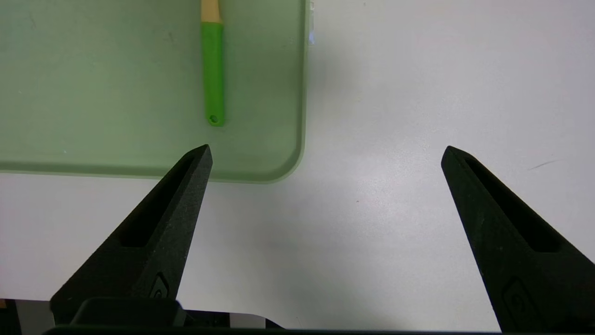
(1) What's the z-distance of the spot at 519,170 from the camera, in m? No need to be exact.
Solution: I'd estimate 0.25 m.
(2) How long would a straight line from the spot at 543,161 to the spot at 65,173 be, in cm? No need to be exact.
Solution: ~41 cm
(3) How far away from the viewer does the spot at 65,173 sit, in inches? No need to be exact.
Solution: Roughly 10 in.
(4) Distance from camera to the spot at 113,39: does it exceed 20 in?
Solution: Nope
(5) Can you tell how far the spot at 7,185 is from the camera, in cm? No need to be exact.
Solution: Estimated at 28 cm.
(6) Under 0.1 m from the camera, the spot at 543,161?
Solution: Nope
